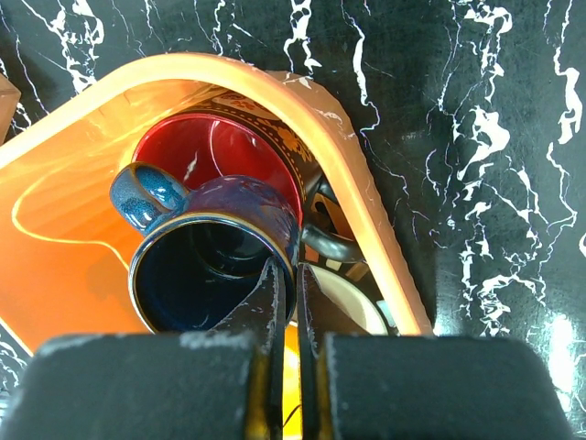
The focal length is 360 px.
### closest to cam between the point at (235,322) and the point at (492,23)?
the point at (235,322)

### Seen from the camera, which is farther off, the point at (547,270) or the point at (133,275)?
the point at (547,270)

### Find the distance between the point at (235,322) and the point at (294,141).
13.8cm

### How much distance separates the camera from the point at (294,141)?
20.2cm

